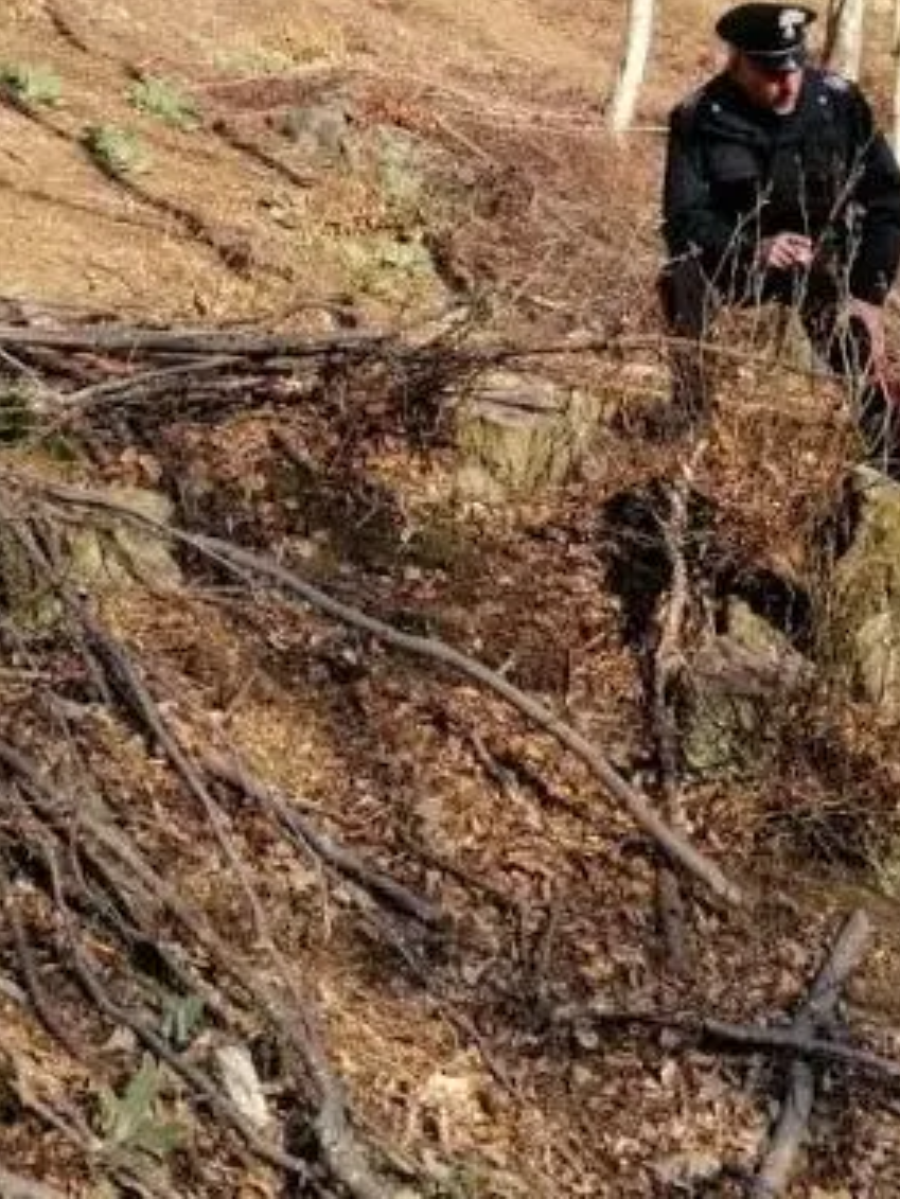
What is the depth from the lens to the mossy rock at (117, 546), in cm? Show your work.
Edges: (65, 544), (174, 544)
True size across the view ≈ 24.5 cm
Size in pixels = 174 - 65 = 109 px
Focal length ≈ 1970 px
Distance = focal length * true size / size in pixels = 1970 * 24.5 / 109 = 442.8 cm
